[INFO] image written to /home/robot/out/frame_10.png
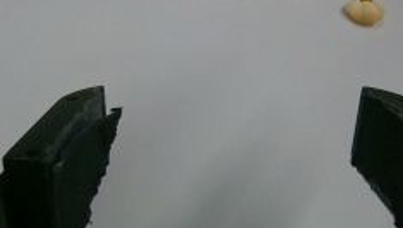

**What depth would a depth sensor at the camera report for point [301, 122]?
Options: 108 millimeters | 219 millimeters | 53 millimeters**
219 millimeters

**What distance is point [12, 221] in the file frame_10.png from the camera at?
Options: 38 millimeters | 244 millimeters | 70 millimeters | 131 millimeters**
70 millimeters

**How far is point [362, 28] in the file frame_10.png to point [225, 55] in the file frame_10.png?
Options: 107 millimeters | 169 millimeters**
107 millimeters

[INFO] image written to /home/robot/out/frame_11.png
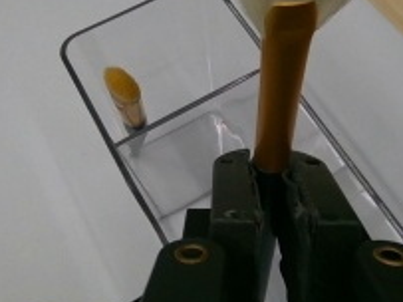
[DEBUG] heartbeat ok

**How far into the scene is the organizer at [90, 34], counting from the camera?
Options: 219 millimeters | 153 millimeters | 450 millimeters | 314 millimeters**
153 millimeters

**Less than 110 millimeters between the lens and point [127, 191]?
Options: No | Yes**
No

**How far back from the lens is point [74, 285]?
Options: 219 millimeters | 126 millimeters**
219 millimeters

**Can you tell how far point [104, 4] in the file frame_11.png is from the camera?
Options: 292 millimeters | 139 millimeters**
292 millimeters

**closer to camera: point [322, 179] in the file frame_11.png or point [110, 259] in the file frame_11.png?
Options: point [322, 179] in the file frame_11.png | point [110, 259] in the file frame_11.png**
point [322, 179] in the file frame_11.png

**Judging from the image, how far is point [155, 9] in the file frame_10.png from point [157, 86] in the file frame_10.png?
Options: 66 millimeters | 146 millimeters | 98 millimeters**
66 millimeters

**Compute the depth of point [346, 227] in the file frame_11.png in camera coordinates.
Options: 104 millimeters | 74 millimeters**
74 millimeters

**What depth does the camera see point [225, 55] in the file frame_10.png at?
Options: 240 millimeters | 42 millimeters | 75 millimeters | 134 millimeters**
240 millimeters

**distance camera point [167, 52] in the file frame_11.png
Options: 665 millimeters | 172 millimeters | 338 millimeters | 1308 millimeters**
172 millimeters

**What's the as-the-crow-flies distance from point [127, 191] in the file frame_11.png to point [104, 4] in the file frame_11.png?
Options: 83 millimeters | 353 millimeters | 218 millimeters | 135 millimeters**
135 millimeters

